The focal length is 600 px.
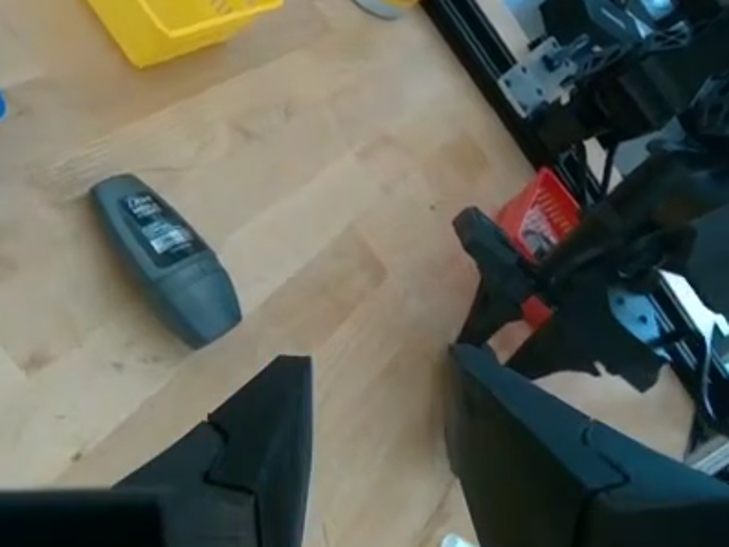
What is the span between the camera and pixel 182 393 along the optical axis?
331mm

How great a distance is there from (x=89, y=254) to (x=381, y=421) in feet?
0.726

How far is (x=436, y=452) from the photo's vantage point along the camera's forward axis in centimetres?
43.9

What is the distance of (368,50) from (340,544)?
0.418 metres

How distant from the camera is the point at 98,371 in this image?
0.305 m

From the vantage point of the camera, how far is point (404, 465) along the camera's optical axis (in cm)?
41.6

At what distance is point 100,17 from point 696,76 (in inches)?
19.27

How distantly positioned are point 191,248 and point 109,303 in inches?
2.19

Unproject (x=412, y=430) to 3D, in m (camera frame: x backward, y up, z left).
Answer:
(-0.430, -0.112, -0.033)

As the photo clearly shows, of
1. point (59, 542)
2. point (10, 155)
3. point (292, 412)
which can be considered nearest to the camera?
point (59, 542)

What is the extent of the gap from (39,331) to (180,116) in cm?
17.3

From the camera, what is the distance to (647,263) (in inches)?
14.97

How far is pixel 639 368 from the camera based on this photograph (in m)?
0.379

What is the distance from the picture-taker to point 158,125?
14.91 inches

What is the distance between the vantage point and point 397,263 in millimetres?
479

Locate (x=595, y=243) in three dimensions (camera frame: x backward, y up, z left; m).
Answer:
(-0.394, 0.020, -0.148)

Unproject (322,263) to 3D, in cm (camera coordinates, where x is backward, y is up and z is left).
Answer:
(-42.9, 0.7, 3.1)

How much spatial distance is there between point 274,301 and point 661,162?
0.259 meters

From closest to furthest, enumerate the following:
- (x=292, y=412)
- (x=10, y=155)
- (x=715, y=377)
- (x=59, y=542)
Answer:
(x=59, y=542) < (x=292, y=412) < (x=10, y=155) < (x=715, y=377)

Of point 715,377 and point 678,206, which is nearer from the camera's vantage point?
point 678,206

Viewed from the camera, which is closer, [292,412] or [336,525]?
[292,412]

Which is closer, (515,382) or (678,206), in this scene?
(515,382)

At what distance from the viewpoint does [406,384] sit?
1.453 feet
